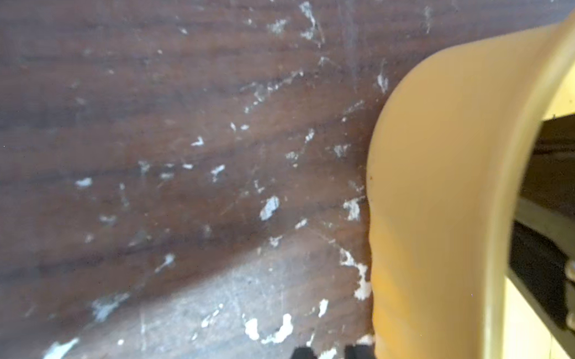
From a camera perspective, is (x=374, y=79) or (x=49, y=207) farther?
(x=374, y=79)

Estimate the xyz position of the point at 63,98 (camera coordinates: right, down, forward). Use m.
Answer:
(-0.053, -0.019, 0.095)

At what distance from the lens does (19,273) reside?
0.101 metres

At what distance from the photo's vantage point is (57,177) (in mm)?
99

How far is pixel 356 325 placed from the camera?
145 millimetres

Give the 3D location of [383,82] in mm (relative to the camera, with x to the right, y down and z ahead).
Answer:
(34, -32, 126)

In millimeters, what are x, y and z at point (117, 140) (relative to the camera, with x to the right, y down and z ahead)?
(-43, -10, 102)

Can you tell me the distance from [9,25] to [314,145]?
82 millimetres

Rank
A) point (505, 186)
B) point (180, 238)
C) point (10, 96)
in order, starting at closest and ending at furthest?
point (505, 186) < point (10, 96) < point (180, 238)

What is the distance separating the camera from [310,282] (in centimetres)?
13.3

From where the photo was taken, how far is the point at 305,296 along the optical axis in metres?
0.133

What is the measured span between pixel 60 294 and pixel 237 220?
0.048 meters

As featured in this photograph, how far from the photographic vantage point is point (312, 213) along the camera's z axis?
0.417 ft

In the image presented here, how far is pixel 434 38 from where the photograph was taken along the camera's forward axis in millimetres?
130

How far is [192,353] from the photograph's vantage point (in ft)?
0.403

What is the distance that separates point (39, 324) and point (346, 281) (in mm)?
92

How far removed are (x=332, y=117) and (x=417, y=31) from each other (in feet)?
0.144

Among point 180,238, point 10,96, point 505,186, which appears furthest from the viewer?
point 180,238

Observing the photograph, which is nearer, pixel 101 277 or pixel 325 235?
pixel 101 277

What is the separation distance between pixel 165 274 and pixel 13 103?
0.181ft

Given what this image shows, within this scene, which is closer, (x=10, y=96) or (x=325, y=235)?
(x=10, y=96)

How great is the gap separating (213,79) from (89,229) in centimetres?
4.9

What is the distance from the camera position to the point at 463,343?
0.258ft
